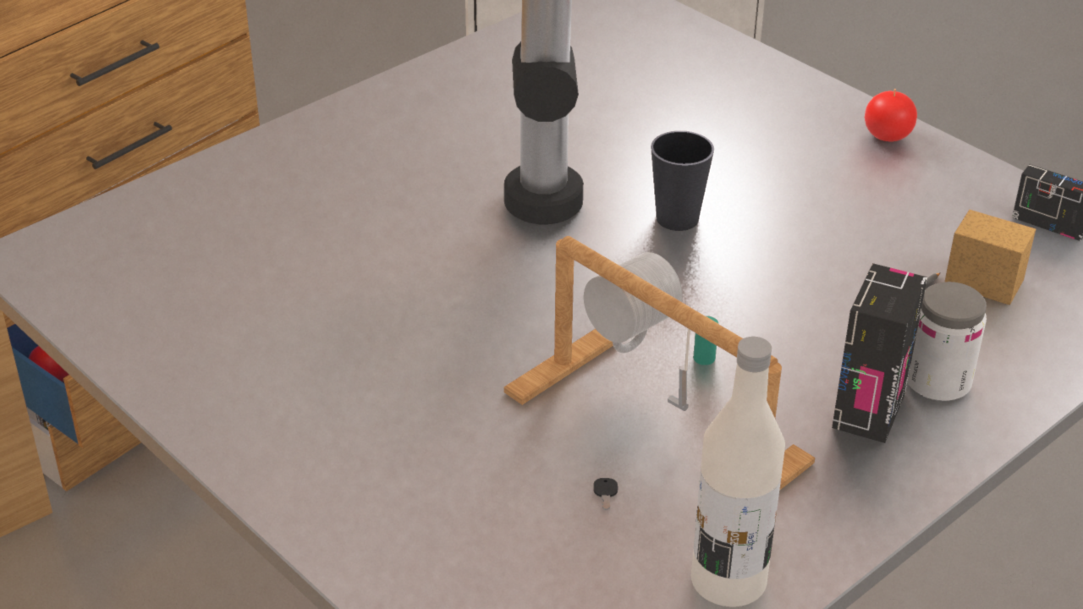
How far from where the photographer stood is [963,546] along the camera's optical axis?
2.991 meters

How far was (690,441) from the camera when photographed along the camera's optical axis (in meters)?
1.819

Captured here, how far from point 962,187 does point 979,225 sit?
0.215 metres

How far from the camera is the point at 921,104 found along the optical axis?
4182 millimetres

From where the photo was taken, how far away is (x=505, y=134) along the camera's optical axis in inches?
90.75

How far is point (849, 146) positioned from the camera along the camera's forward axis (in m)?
2.287

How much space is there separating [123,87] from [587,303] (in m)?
1.386

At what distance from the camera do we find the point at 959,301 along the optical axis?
182.4 cm

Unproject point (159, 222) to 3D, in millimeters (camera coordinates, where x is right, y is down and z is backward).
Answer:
(-492, -106, -2137)

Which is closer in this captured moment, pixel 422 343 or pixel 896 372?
pixel 896 372

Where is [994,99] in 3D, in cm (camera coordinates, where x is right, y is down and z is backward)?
(114.7, -51.9, -420.4)

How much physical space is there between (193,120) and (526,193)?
113.9 cm

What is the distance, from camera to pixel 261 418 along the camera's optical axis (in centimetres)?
184.5

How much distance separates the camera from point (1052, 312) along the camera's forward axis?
2.002 metres

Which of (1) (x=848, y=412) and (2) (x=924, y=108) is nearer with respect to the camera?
(1) (x=848, y=412)

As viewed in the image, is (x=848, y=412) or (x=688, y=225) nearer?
(x=848, y=412)

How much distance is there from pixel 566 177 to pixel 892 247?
424 millimetres
